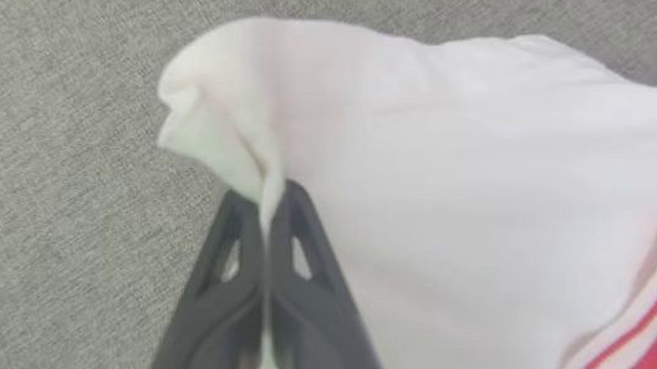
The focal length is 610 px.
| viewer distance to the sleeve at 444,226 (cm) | 17.1 |
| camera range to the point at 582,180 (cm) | 17.5 |
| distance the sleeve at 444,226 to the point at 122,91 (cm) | 10.9 |
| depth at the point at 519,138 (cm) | 17.4 |
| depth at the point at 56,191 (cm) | 19.1 |
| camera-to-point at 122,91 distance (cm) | 19.4 |
